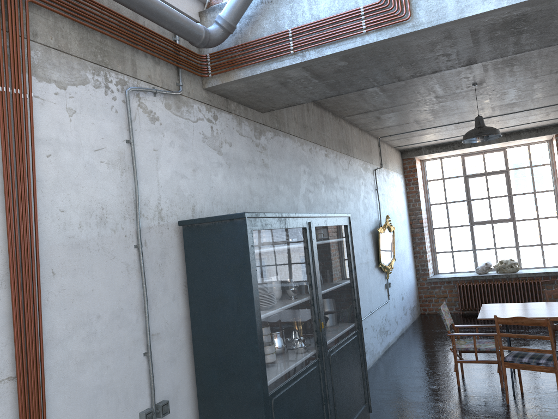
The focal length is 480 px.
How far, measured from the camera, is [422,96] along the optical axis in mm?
6852

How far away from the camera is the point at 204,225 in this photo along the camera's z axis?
3.46 meters

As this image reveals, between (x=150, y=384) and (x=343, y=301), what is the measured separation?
2.40 meters

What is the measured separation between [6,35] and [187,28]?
4.37 feet

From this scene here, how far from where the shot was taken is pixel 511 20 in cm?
333

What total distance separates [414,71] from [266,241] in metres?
2.03

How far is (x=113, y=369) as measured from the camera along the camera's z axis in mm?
2884

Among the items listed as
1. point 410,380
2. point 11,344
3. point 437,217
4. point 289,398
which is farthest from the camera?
point 437,217

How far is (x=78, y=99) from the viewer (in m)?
2.88

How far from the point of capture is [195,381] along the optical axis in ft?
11.7

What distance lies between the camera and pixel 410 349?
8233 mm

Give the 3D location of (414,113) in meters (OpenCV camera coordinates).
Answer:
(2.21, -1.56, 7.84)

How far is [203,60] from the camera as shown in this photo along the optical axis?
13.3 ft

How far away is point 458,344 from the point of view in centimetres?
645

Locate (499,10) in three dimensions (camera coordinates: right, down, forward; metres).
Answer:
(1.44, -1.30, 3.15)

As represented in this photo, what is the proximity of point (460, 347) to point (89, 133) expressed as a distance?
5.27m

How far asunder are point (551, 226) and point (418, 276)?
3.16m

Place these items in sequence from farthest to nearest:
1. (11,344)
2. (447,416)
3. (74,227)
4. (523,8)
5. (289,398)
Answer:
(447,416) → (289,398) → (523,8) → (74,227) → (11,344)

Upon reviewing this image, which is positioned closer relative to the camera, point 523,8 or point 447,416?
point 523,8

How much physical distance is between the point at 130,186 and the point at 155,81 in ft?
2.86

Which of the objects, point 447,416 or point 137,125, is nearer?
point 137,125

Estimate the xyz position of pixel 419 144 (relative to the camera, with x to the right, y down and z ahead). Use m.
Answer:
(3.20, -1.47, 10.98)

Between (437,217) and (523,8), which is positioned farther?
(437,217)
